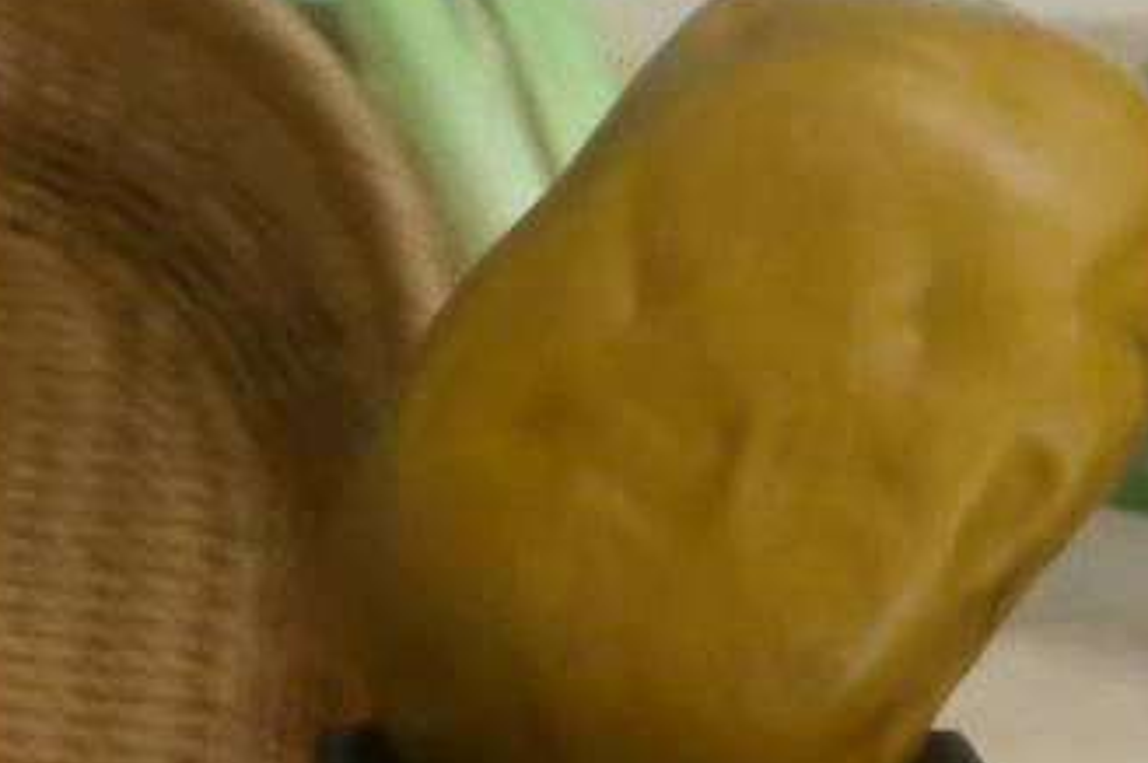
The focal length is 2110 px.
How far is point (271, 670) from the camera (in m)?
0.41
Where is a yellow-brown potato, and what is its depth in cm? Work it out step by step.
Position in the image: (757, 421)
Opposite edges: (479, 263), (1000, 624)
Apparent size = sqrt((1000 - 479)^2 + (624 - 263)^2) = 634 px
Real size ≈ 4.6 cm
Distance from the camera = focal length * real size / apparent size = 2110 * 4.6 / 634 = 15.3 cm
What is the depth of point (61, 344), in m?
0.44
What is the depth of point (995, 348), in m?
0.14
